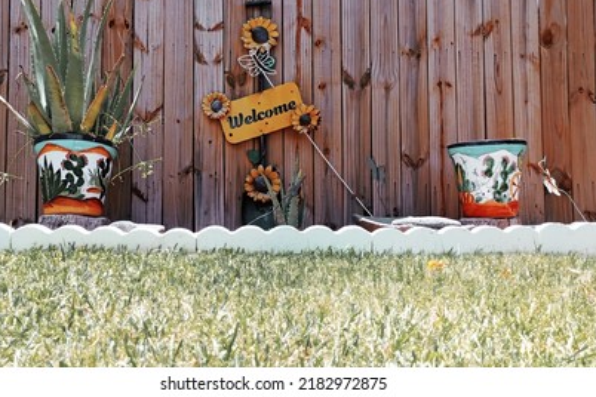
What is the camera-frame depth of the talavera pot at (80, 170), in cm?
227.5
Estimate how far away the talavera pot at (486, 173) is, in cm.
240.6
